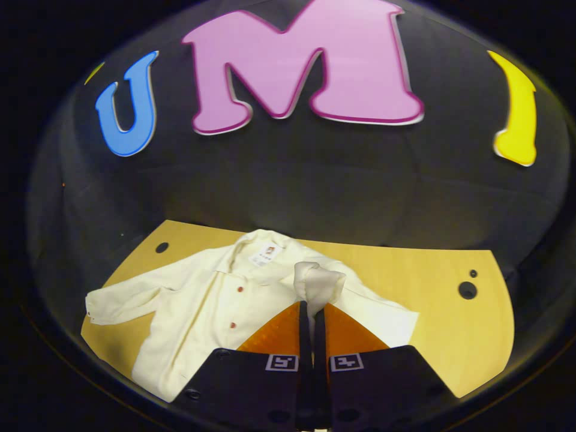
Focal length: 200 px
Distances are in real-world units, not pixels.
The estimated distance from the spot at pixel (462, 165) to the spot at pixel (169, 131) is 532mm.
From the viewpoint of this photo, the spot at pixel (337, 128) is 237mm away.
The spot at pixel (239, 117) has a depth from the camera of 251mm.
